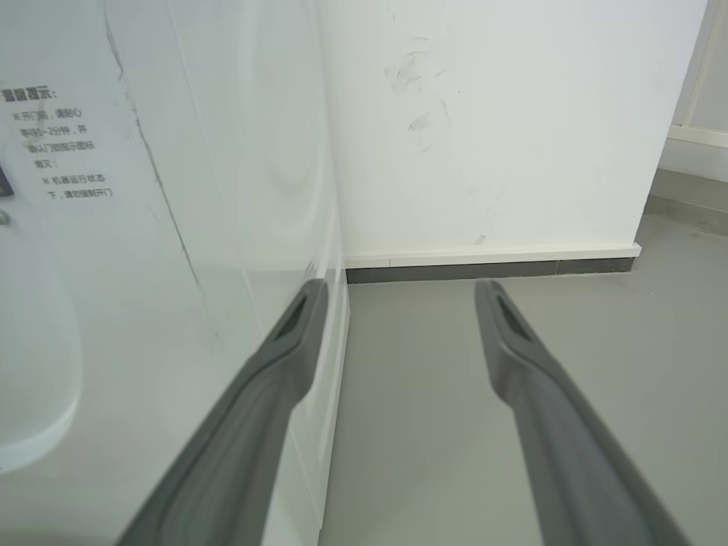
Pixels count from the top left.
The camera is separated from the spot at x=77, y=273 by 7.8 inches.
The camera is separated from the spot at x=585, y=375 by 24.8 inches.
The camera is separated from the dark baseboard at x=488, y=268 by 34.6 inches.
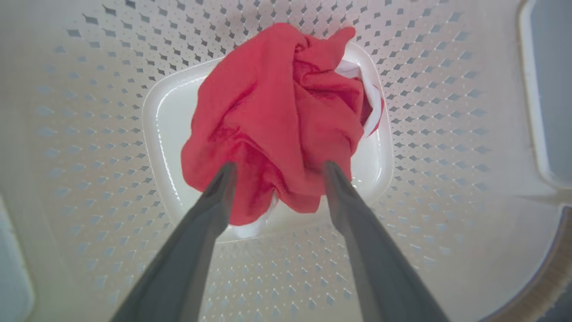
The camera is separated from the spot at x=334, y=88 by 6.8 inches.
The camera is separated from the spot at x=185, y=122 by 9.5 inches.
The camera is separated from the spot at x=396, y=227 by 8.4 inches.
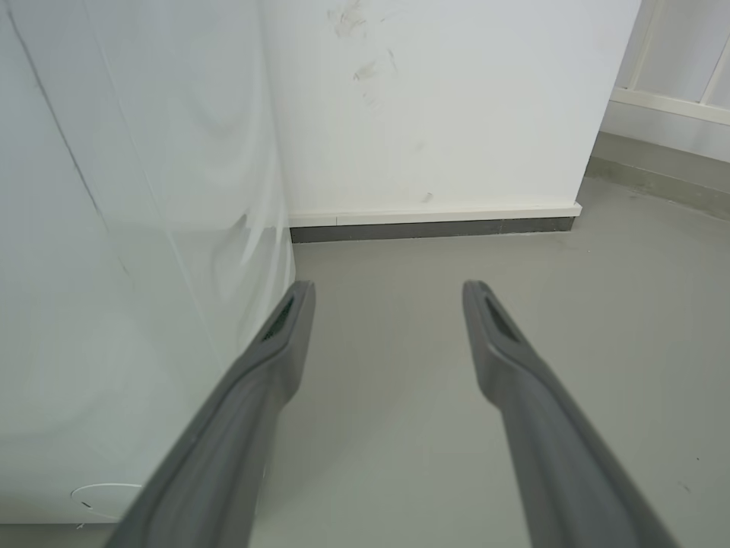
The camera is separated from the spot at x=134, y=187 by 8.4 inches.
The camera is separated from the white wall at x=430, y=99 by 28.8 inches.
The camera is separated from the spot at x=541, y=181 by 33.1 inches.
